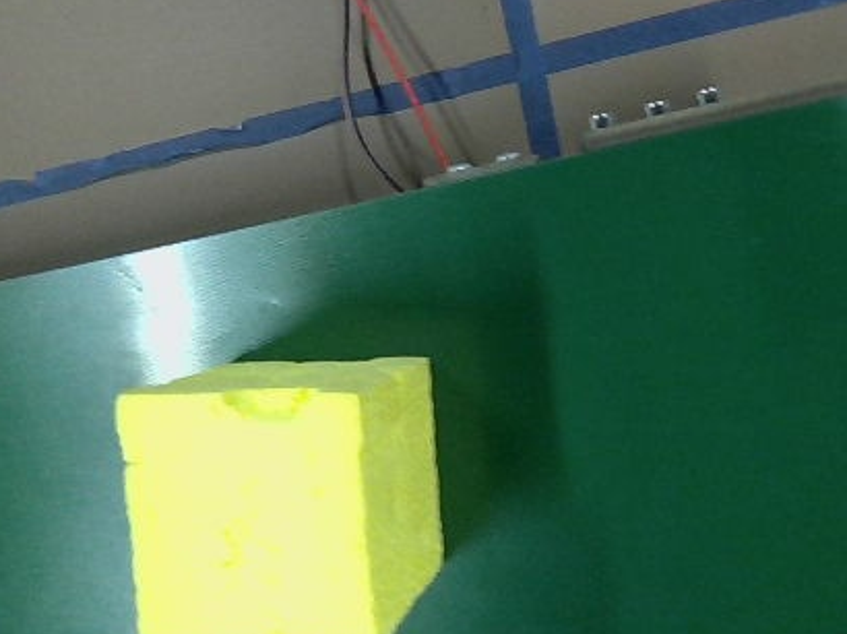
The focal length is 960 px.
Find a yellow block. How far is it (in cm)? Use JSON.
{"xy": [279, 476], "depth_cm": 21.2}
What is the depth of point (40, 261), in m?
0.373
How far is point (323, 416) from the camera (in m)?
0.208
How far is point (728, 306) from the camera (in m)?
0.246
